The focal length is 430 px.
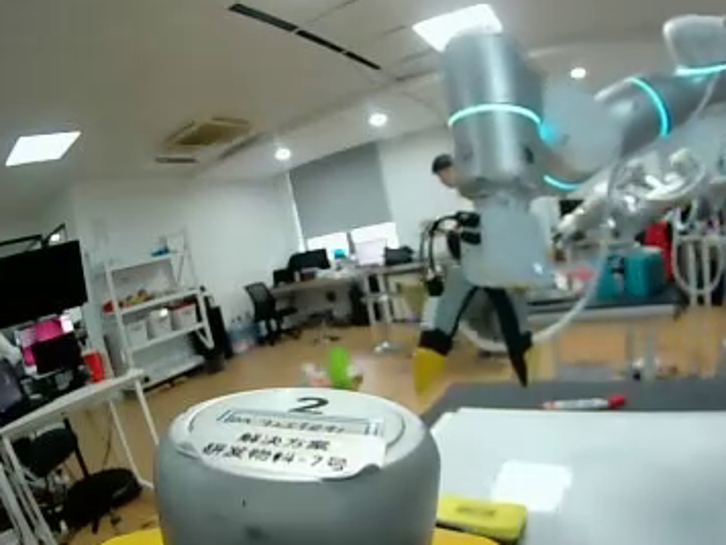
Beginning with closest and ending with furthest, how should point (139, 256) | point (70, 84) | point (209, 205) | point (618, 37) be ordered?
point (70, 84) < point (618, 37) < point (139, 256) < point (209, 205)

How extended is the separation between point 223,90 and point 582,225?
292.6 centimetres

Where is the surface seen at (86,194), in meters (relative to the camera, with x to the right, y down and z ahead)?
(-3.078, -1.016, 4.163)

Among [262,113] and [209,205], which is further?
[209,205]

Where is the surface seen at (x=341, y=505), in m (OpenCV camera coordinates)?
(-0.003, 0.034, 0.058)

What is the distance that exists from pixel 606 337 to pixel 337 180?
4.013m

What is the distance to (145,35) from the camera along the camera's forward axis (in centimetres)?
211.1

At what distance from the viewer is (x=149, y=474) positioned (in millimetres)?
2265

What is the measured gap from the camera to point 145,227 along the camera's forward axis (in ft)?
15.391

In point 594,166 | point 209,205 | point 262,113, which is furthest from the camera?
point 209,205

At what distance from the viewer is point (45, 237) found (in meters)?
4.401

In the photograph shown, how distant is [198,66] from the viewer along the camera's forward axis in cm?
273.1

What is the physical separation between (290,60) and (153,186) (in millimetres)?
2738

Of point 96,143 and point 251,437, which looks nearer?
point 251,437

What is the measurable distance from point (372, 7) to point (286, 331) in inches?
175.71

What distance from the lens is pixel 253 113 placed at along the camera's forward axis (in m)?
3.993

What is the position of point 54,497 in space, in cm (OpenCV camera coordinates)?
(-176.0, 123.0, 175.3)

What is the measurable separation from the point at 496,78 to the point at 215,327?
5.242 metres

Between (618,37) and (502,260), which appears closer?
(502,260)

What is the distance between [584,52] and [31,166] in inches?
204.86

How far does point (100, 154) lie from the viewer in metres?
3.637

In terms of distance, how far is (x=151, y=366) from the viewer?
14.473 ft

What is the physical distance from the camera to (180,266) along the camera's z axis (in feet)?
16.298
